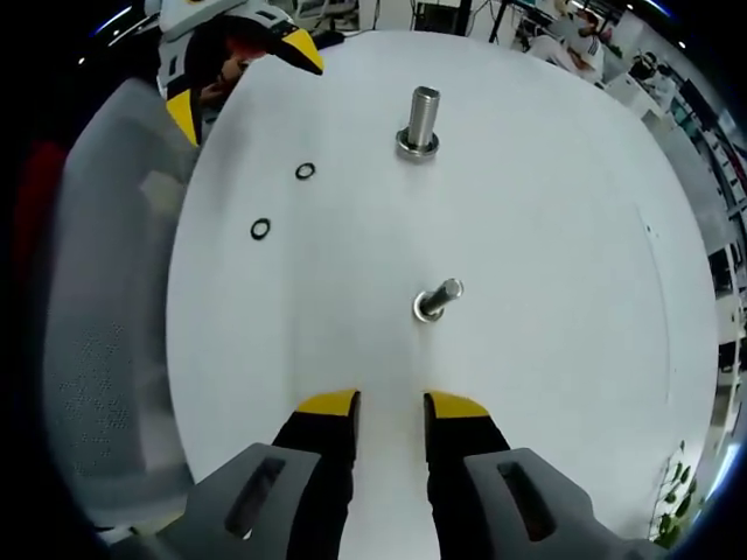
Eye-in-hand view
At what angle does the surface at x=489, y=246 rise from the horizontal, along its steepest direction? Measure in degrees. 0
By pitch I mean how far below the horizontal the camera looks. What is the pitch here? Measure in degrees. 75
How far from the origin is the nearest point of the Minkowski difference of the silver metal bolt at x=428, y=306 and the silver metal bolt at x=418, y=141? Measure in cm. 10.4
